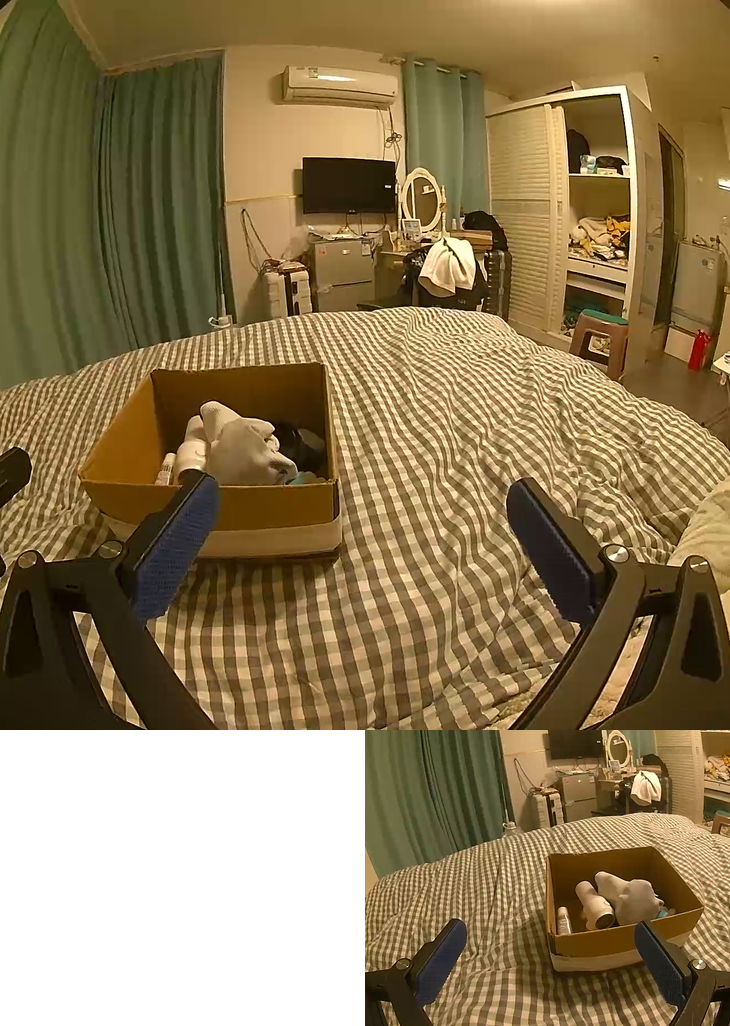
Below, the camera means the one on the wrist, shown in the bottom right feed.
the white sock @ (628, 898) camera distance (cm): 27.9
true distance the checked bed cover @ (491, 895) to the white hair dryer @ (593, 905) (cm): 28.5
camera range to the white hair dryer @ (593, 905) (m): 0.307
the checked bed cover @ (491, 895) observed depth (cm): 50.2
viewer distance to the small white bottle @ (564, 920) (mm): 354
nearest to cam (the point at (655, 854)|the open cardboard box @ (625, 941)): open cardboard box @ (625, 941)
